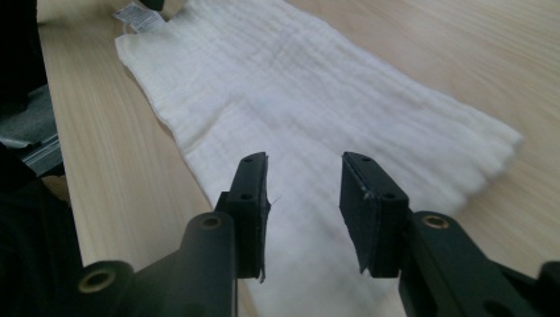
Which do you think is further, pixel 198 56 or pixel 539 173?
pixel 198 56

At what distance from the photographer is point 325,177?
16.1 cm

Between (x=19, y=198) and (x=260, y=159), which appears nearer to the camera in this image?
(x=260, y=159)

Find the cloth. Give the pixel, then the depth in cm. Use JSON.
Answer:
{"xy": [330, 112], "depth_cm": 18.5}

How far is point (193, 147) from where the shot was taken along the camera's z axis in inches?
7.52

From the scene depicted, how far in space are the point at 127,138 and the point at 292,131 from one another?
0.122 m

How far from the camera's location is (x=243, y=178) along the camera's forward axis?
0.087 metres

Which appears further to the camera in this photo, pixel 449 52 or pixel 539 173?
pixel 449 52

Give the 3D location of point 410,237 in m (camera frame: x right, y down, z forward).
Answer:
(0.032, 0.019, 0.069)

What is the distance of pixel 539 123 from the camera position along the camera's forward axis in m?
0.154

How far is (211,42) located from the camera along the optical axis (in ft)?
0.830

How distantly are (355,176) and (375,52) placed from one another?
0.505 feet

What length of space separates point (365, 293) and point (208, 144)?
0.127m

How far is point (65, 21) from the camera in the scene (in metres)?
0.338

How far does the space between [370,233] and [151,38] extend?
28.5cm

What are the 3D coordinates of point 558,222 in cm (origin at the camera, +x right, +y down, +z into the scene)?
(12.4, 2.9, 12.7)

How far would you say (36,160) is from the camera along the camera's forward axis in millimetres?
1194

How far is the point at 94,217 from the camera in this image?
176 millimetres
